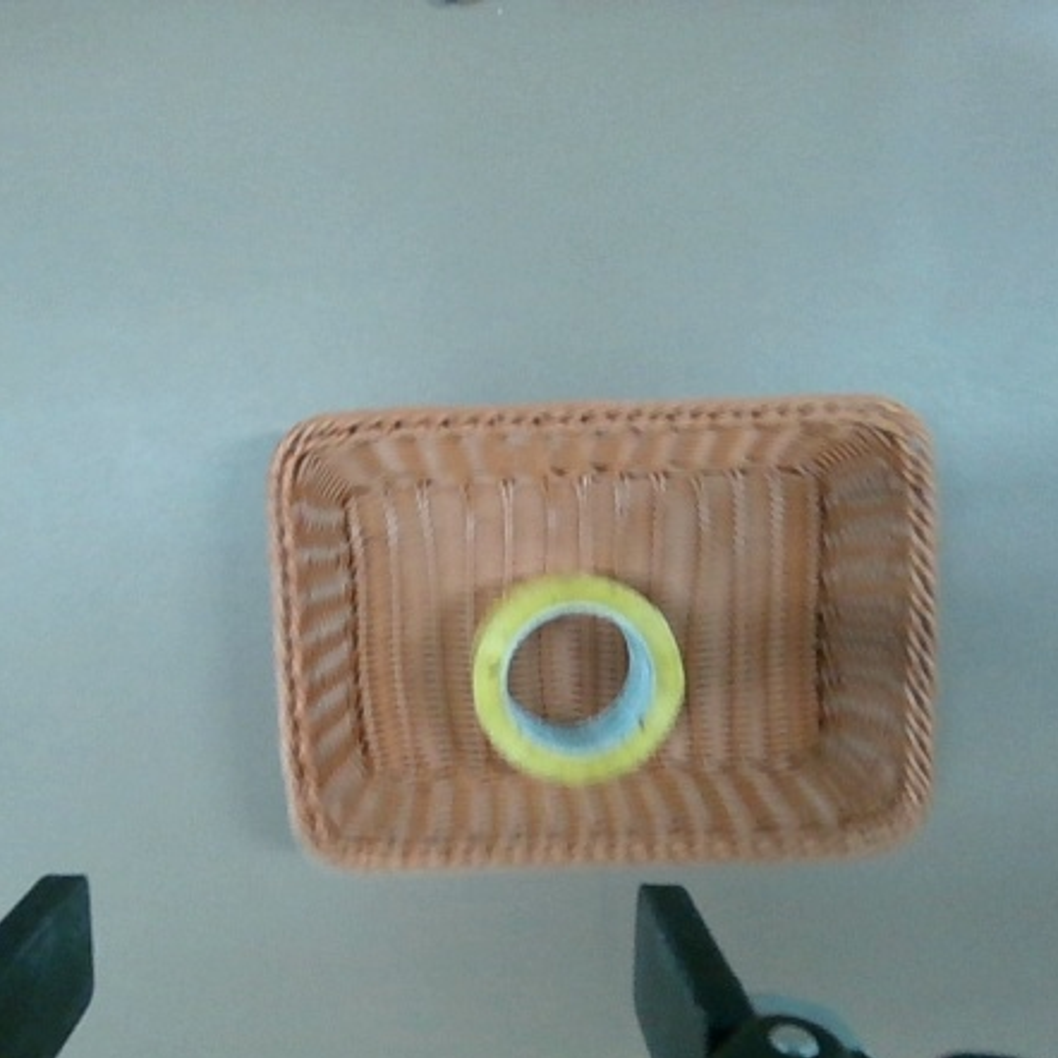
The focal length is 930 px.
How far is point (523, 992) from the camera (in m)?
0.58
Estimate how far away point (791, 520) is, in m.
0.54
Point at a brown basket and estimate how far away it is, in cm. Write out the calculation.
Position in the image: (769, 525)
Endpoints: (279, 643), (933, 624)
Size in pixels = √((933 − 279)² + (643 − 624)²) = 654 px
Real size ≈ 34.4 cm
Depth = focal length × real size / size in pixels = 930 × 34.4 / 654 = 48.9 cm
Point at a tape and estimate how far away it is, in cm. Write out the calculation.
Position in the image: (590, 752)
Endpoints: (472, 679), (683, 679)
Size in pixels = 683 − 472 = 211 px
Real size ≈ 12.4 cm
Depth = focal length × real size / size in pixels = 930 × 12.4 / 211 = 54.7 cm
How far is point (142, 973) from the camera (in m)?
0.58
